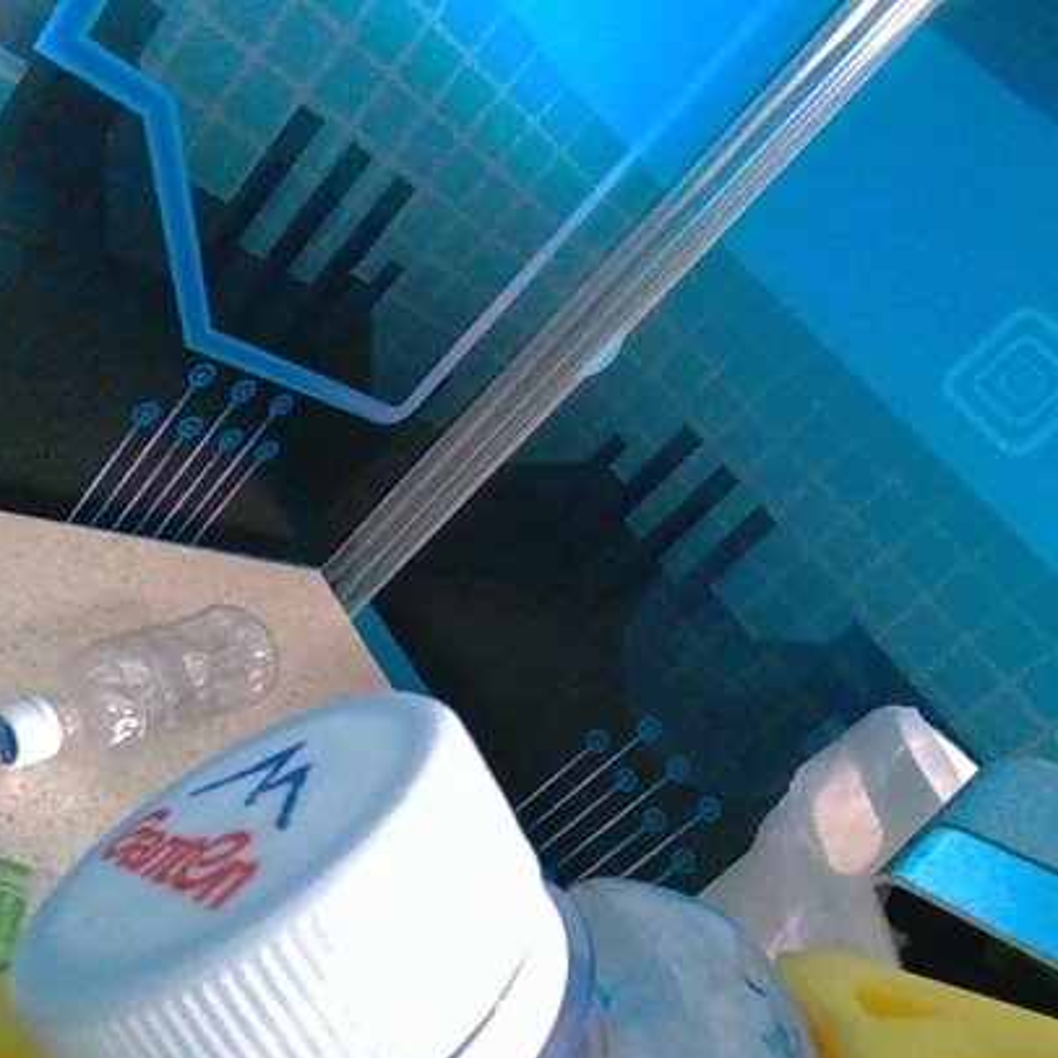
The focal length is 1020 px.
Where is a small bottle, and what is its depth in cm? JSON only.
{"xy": [152, 678], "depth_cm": 51.2}
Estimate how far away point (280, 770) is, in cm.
7.3
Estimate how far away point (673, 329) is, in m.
0.776
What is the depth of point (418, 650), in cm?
88.3
